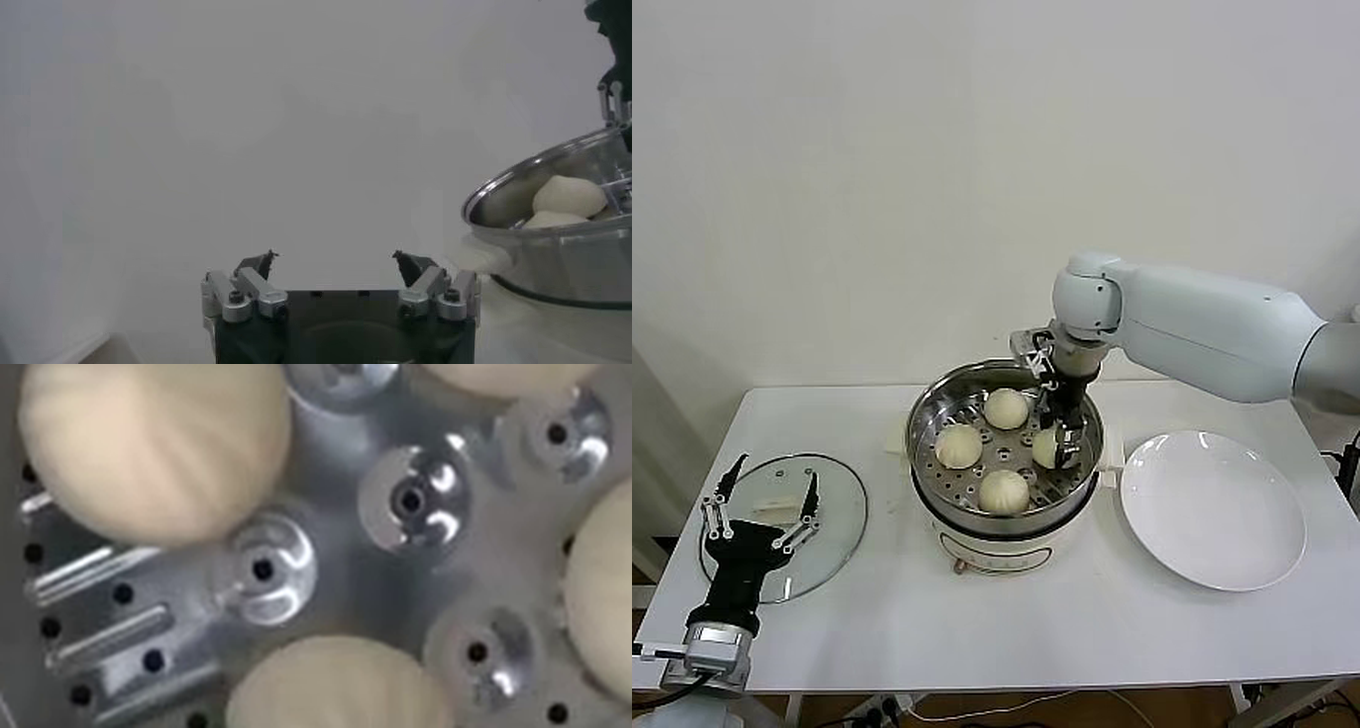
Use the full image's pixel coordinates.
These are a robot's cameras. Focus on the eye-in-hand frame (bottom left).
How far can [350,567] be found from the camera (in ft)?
0.826

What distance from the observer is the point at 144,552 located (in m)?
0.252

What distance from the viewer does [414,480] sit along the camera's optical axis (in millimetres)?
252

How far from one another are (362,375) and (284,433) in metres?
0.041

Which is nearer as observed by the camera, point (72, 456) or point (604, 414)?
point (72, 456)

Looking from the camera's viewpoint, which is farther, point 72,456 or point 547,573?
point 547,573

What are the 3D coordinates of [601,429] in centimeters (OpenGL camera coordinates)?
(8.9, 3.6, -25.2)

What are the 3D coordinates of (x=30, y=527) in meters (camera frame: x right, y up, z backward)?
(-0.088, 0.005, -0.251)

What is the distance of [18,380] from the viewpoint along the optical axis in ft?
0.820

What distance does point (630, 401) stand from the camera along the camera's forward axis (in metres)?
0.253

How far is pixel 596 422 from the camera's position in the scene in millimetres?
252

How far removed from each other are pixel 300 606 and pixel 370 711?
0.136ft

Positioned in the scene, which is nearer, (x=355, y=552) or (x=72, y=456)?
(x=72, y=456)

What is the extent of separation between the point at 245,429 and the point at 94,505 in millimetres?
45

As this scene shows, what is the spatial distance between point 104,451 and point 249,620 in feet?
0.233

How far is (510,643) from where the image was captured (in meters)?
0.250

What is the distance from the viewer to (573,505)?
0.823 feet

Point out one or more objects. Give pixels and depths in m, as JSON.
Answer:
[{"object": "steamer floor", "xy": [419, 495], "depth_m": 0.252}]
